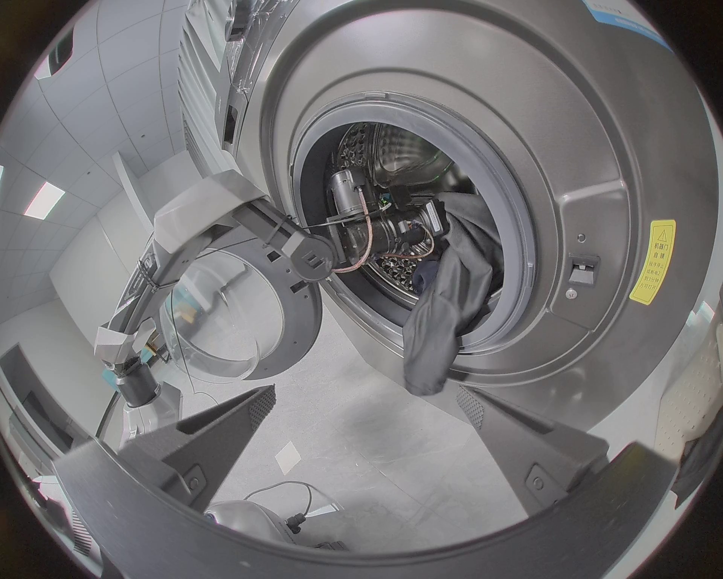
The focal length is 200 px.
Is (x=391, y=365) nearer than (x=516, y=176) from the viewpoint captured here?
No

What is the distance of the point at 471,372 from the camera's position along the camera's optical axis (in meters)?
0.25

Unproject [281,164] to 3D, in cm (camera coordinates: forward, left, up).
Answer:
(23.9, 11.4, 17.8)

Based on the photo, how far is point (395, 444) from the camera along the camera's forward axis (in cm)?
41.0

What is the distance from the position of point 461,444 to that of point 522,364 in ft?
1.11

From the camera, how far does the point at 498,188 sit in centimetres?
9.2

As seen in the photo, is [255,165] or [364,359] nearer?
[255,165]

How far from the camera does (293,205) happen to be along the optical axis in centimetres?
29.7

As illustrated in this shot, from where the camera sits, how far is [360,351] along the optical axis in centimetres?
59.7

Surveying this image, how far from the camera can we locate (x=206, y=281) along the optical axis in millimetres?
318

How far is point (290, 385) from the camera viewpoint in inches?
28.55

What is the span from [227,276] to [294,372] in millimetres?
596

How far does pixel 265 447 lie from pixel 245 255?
2.164ft

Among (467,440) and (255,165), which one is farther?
(467,440)

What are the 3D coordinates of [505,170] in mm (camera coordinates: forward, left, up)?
(83, -81, 66)

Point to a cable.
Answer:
(309, 489)

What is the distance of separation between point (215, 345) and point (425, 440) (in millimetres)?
562

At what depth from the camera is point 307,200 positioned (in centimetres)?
27.1
